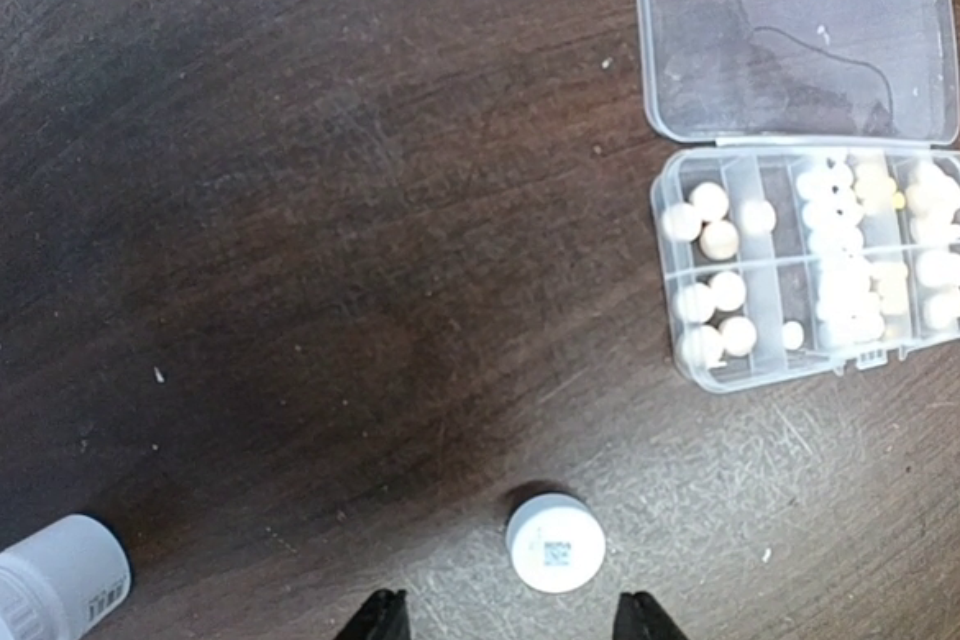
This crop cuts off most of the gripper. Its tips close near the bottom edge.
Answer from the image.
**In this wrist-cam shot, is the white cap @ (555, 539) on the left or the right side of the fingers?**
right

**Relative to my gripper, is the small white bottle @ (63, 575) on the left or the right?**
left

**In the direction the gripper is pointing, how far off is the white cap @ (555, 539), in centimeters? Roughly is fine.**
approximately 4 centimetres

